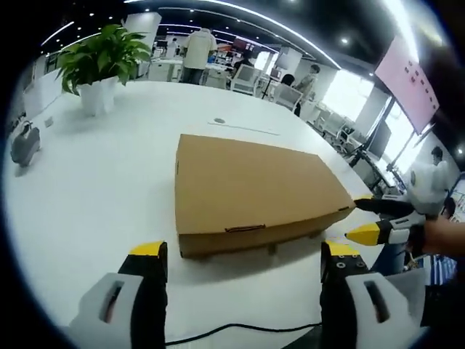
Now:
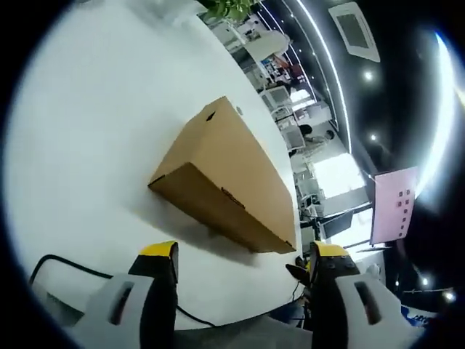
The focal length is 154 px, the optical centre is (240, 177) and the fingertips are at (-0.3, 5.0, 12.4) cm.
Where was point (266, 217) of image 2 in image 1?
[301, 207]
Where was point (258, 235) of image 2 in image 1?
[304, 226]
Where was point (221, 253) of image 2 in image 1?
[290, 259]
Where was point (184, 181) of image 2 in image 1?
[192, 245]
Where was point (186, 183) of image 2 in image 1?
[196, 245]
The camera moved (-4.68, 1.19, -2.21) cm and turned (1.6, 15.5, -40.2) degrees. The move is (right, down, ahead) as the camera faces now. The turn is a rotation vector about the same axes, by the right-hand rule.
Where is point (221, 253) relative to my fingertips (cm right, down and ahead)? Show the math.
Same point in image 1: (290, 259)
Lens distortion: noticeable, but triangulation still works here
With the camera's turn undone = (290, 259) rotated by (-1.6, -15.5, 40.2) degrees = (184, 263)
Parallax in x = 184 − 221 = -37 px
Pixels from centre = 184 − 240 = -56 px
Depth = (focal length × move right − pixels from centre × move ahead) ÷ parallax = (154 × (-4.68) − (-56) × (-2.21)) ÷ (-37) = (-720.72 − 123.76) ÷ (-37) = -844.48 ÷ (-37) = 22.8 cm
Right of the camera ≈ -3.2 cm
Down from the camera ≈ 12.5 cm
Offset = (right, down, depth) − fingertips = (-3.2, 12.5, 22.8) − (-0.3, 5.0, 12.4) = (-2.9, 7.5, 10.4) cm
Between the fingers? no
